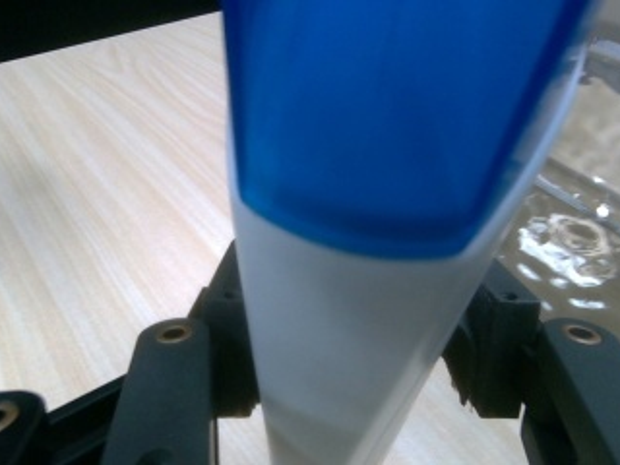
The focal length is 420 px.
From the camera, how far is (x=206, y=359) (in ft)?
0.21

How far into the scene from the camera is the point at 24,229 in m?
0.25

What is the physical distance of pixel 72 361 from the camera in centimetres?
19.3

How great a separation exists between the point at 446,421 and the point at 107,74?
0.39 m

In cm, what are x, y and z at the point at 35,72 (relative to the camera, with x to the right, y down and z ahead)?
(-25.1, -14.6, 38.2)

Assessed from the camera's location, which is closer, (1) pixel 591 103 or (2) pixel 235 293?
(2) pixel 235 293

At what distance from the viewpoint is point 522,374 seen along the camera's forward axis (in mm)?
76

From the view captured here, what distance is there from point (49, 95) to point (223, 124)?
0.16m

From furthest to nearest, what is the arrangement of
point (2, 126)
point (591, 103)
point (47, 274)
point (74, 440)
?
point (2, 126), point (591, 103), point (47, 274), point (74, 440)

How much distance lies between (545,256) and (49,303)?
273mm

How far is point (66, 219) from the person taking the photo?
0.26 meters

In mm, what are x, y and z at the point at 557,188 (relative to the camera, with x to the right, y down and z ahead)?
(168, -30, 285)

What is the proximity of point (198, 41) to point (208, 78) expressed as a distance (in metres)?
0.08

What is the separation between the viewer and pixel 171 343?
0.07 metres

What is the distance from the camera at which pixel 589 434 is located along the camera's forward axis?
2.08 inches

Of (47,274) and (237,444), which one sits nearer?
(237,444)

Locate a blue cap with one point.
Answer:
[386, 194]

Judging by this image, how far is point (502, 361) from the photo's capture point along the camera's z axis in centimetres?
7.7
